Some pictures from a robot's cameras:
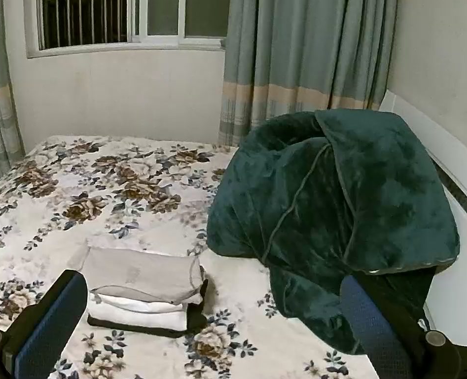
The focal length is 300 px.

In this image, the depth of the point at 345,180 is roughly 0.95 meters.
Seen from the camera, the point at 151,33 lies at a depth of 1.69 meters.
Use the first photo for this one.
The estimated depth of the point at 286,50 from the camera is 1.52 meters.
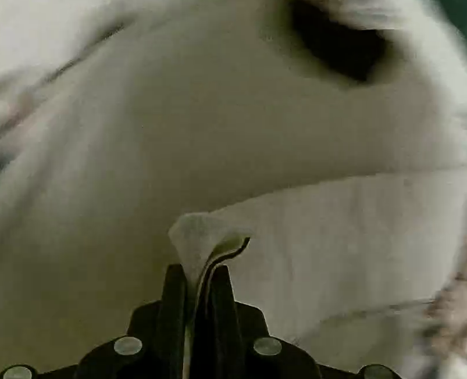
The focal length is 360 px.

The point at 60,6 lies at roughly 0.10 meters from the camera.
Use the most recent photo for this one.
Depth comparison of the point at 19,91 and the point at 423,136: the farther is the point at 423,136.
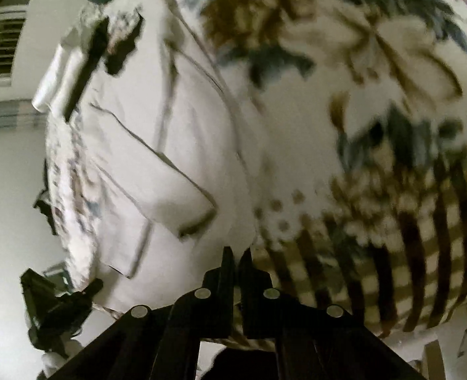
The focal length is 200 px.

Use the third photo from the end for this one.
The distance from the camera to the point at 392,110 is 1.43 meters.
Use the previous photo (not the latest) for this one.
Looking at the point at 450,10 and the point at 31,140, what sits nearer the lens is the point at 31,140.
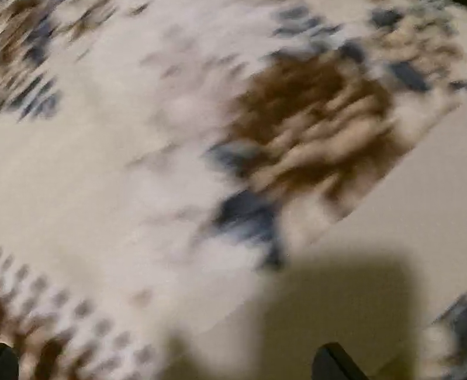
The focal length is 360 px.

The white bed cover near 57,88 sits 0.36 meters from the camera.
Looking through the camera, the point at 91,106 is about 0.34 meters away.
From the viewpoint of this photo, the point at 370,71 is 0.31 meters away.
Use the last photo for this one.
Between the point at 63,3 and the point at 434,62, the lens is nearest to the point at 434,62.
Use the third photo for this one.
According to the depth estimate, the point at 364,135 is 0.12 meters from the camera.
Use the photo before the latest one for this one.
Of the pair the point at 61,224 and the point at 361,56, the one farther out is the point at 61,224.
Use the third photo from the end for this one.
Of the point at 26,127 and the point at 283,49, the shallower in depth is the point at 26,127.
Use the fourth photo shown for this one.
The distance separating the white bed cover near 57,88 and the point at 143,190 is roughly 0.18 meters.
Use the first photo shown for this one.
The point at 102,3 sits 1.65 meters from the camera.
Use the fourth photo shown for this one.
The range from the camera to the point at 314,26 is 0.35 meters.
